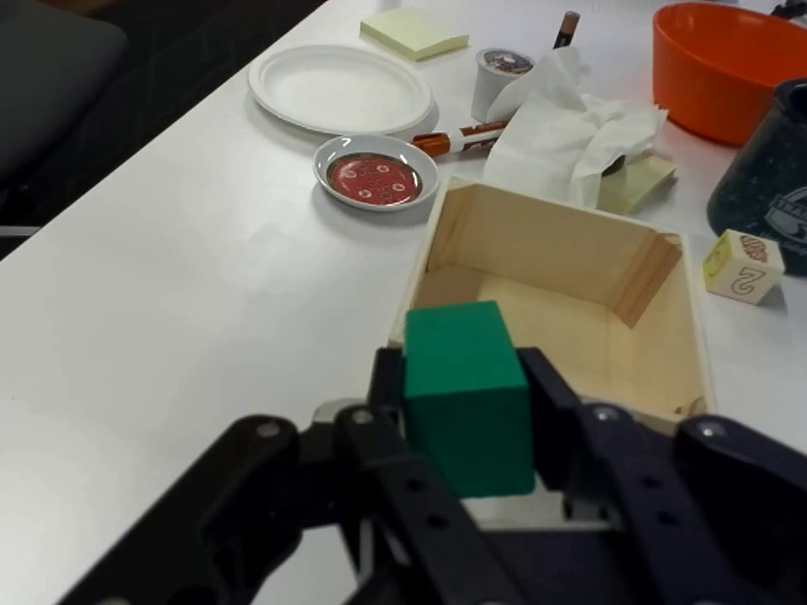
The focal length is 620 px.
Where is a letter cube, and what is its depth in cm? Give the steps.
Location: (741, 268)
Edges: (734, 299), (752, 235)
Span in the image = √((752 − 734)² + (299 − 235)²) = 66 px
Real span ≈ 4.1 cm
Distance = focal length × real span / span in the image = 620 × 4.1 / 66 = 38.5 cm
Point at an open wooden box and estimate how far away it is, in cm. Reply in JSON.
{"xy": [543, 232], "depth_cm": 34.5}
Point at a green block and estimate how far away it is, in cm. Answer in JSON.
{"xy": [469, 396], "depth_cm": 14.3}
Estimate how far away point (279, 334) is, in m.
0.33
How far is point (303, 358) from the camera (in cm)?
31.8
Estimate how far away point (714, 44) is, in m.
0.58
